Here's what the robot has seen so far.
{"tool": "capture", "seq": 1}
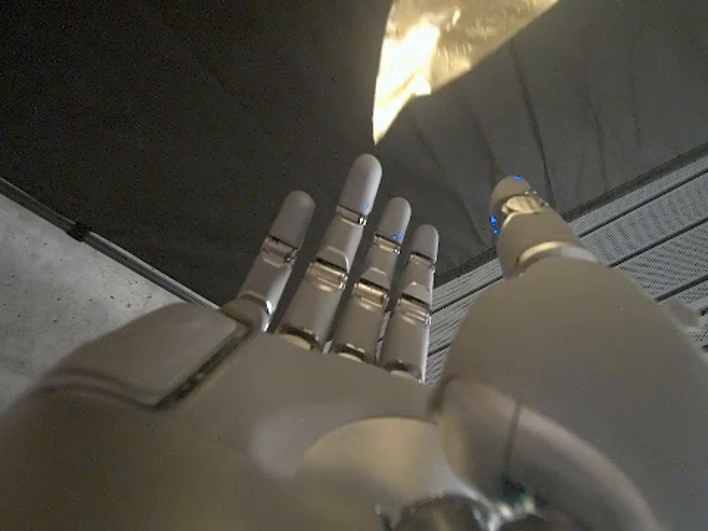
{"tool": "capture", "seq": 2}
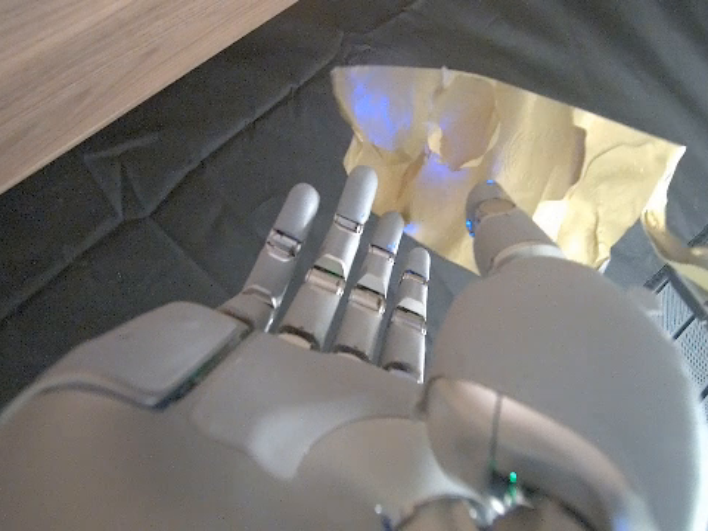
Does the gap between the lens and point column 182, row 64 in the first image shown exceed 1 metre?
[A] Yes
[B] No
B
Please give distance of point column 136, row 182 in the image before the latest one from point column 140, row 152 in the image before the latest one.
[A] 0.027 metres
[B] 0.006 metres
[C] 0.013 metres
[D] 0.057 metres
D
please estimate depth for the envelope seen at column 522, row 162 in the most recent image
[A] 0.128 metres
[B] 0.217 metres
A
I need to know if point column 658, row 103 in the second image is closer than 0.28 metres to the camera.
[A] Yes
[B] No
B
